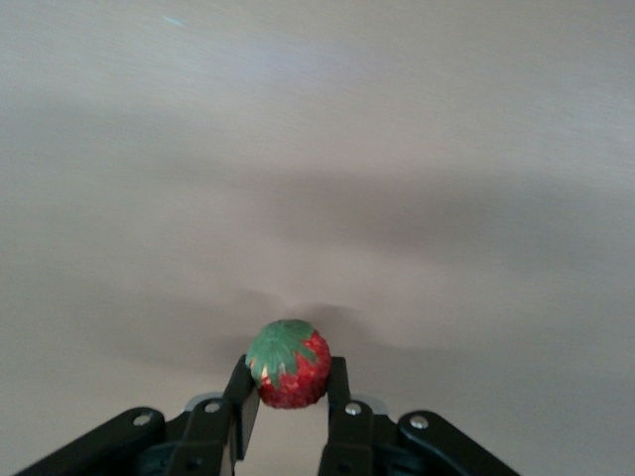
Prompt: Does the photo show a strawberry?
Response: yes

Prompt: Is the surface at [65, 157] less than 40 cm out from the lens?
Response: yes

